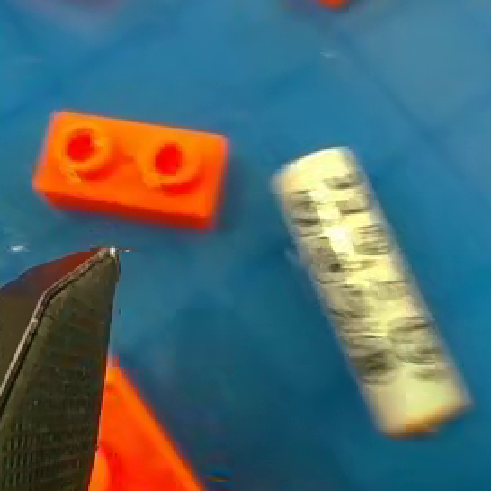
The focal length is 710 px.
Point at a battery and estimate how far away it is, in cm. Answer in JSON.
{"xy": [366, 286], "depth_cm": 12.1}
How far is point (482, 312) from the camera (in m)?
0.130
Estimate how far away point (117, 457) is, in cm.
11.2
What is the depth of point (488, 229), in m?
0.136
